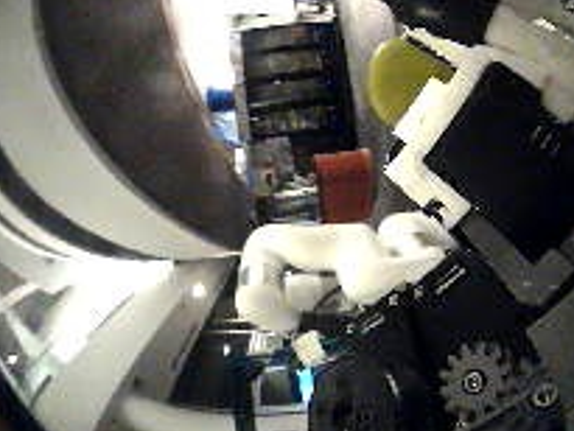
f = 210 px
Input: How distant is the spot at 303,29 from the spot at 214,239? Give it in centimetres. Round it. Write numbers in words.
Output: three hundred forty-eight centimetres
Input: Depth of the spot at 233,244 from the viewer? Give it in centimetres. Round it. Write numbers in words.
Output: three hundred seventy-six centimetres
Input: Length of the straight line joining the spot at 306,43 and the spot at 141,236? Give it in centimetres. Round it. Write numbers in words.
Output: three hundred sixty-one centimetres
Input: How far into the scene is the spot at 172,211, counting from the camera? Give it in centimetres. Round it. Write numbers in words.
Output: two hundred seventeen centimetres
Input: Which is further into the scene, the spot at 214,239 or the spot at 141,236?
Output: the spot at 214,239
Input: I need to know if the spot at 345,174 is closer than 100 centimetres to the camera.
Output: no
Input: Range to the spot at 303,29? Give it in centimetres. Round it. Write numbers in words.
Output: two hundred fifty-six centimetres
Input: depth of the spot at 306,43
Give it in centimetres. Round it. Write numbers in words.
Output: two hundred sixty-nine centimetres
